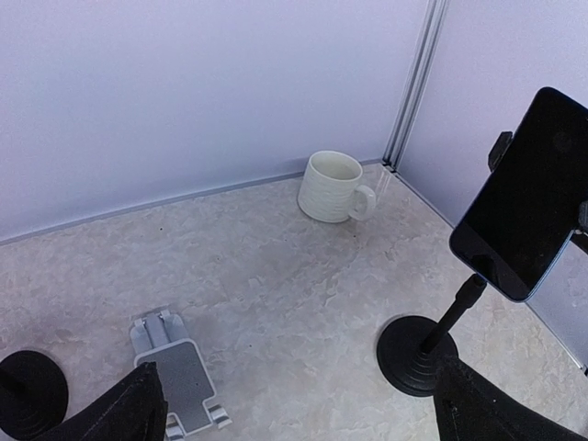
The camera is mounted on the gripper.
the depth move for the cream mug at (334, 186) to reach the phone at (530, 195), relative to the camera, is closer
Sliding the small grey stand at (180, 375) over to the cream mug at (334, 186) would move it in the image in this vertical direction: up.
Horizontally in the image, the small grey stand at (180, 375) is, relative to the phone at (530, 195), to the left.
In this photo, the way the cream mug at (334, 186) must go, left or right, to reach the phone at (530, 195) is right.
